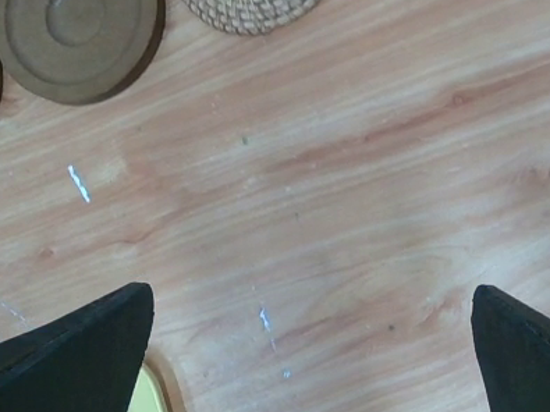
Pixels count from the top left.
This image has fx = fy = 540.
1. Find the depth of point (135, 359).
14.1 centimeters
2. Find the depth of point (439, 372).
28.1 centimeters
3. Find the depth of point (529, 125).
28.0 centimeters
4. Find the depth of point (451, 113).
29.1 centimeters
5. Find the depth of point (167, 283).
32.5 centimeters
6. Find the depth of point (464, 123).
28.9 centimeters
